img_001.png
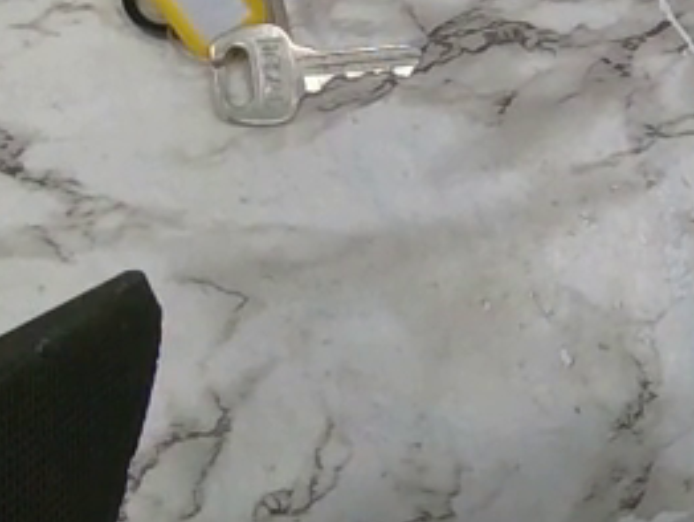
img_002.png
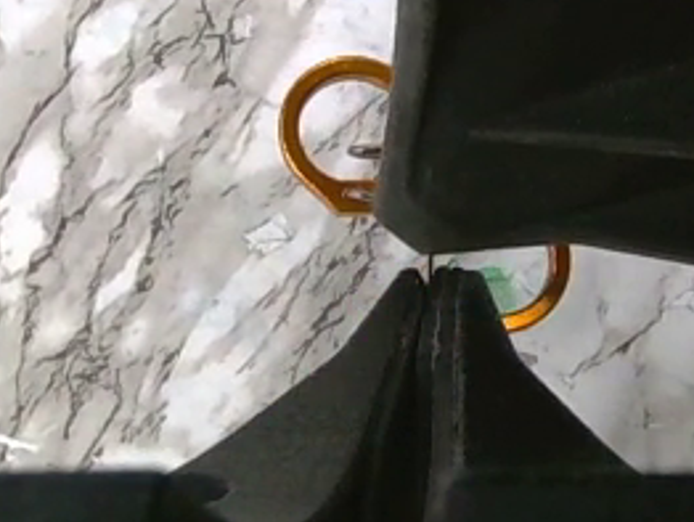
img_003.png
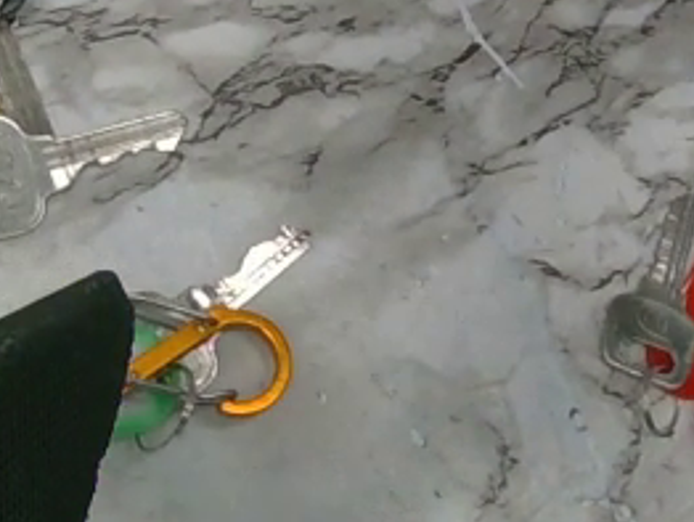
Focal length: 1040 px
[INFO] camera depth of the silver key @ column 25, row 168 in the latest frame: 22 centimeters
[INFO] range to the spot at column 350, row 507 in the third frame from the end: 25 centimeters
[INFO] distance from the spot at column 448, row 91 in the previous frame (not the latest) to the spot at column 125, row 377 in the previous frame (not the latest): 16 centimeters
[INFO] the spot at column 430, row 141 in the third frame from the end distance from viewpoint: 26 centimeters
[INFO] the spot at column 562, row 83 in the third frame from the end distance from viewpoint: 27 centimeters
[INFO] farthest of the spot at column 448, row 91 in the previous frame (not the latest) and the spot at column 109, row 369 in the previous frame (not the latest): The spot at column 109, row 369 in the previous frame (not the latest)
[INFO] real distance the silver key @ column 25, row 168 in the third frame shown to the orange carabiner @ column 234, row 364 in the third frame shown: 6 centimeters
